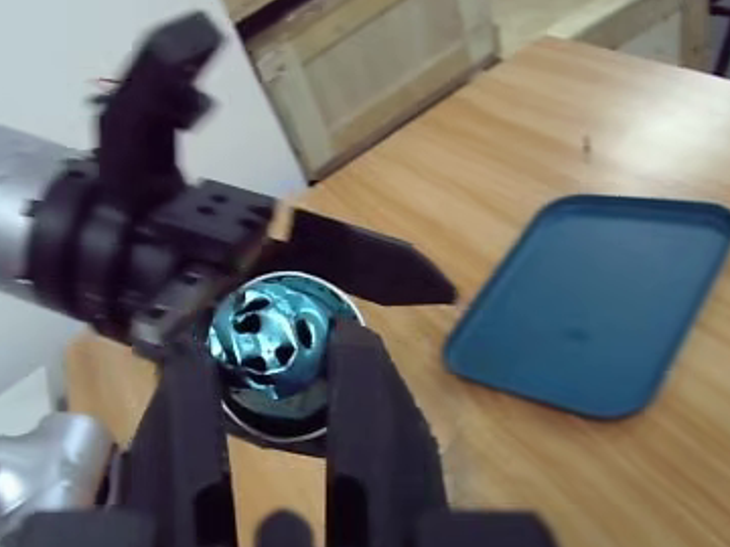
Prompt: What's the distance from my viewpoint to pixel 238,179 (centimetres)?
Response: 86.1 centimetres or so.

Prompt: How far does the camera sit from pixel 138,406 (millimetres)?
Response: About 644 millimetres from the camera.

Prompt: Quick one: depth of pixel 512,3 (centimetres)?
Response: 146.3 centimetres.

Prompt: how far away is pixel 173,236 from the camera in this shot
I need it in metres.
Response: Maybe 0.200 metres.

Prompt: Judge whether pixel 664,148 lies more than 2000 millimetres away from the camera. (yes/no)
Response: No

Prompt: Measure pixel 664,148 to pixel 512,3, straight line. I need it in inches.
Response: Close to 35.9 inches.

